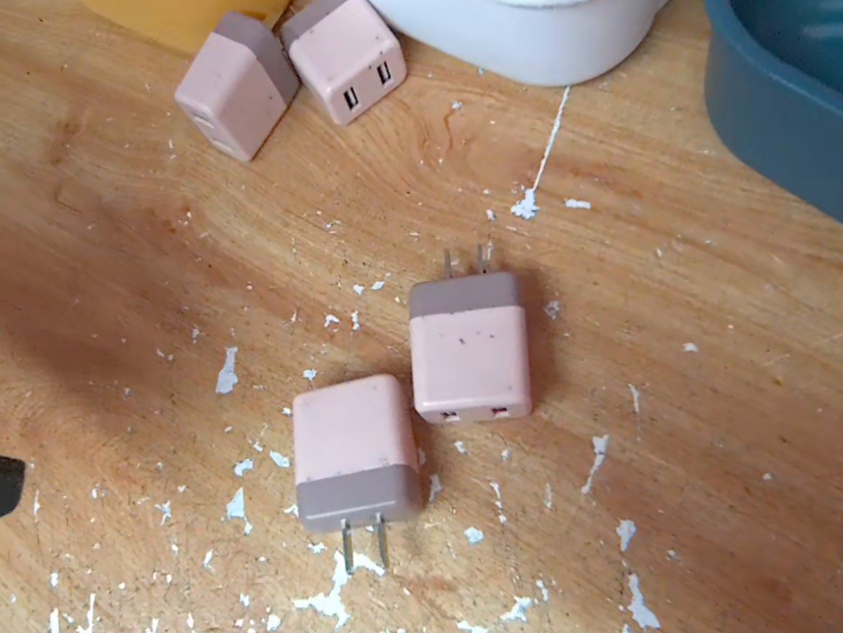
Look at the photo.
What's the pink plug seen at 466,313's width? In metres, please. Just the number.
0.040

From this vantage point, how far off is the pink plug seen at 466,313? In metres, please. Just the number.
0.236

